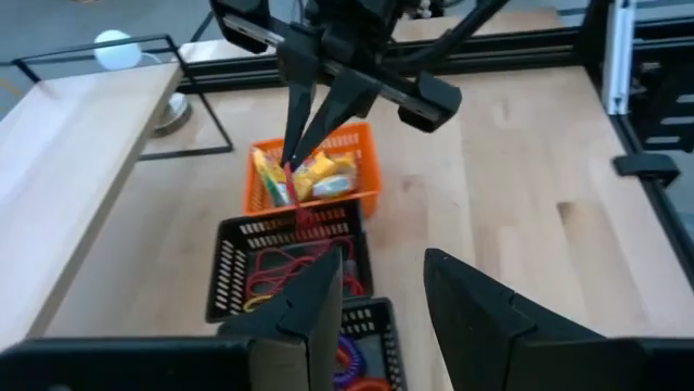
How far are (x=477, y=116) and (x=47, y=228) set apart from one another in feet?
1.606

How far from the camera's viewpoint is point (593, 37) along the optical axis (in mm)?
483

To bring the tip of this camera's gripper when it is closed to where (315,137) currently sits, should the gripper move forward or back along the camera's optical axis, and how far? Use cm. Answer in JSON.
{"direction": "forward", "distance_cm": 13.0}

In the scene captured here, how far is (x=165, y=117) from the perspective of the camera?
577 mm

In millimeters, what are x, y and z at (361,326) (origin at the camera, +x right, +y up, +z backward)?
(11, -117, -322)

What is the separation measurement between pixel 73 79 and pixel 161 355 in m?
0.545

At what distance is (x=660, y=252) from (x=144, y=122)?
52.4 centimetres

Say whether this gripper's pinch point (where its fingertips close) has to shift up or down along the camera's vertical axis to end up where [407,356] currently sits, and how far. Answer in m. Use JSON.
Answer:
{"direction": "down", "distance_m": 0.124}

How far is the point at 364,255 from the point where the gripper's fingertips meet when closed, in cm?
22.7

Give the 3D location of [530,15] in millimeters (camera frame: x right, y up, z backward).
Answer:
(316, 320, -608)

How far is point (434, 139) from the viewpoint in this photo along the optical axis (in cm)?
47.4

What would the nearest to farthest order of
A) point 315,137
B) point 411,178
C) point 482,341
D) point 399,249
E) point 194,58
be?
point 482,341
point 315,137
point 399,249
point 411,178
point 194,58

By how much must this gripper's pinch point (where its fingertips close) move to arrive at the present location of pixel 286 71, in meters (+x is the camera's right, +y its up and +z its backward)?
(-0.053, 0.106, -0.129)

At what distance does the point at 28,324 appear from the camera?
23.1cm

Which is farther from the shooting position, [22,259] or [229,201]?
[229,201]

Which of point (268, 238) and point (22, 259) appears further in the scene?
point (268, 238)

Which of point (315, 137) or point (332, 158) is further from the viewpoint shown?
point (332, 158)

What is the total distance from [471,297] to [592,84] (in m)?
0.552

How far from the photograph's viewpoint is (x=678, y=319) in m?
0.301

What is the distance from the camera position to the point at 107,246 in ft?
1.484

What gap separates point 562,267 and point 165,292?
1.395 ft

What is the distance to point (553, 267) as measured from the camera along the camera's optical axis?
1.132 ft

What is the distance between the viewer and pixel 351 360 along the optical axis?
11.91 inches

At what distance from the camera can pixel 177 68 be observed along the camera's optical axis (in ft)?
1.324

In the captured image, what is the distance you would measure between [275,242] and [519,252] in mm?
264

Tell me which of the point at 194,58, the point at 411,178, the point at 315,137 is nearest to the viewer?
the point at 315,137

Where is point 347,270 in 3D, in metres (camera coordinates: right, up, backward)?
(-0.003, -0.076, -0.375)
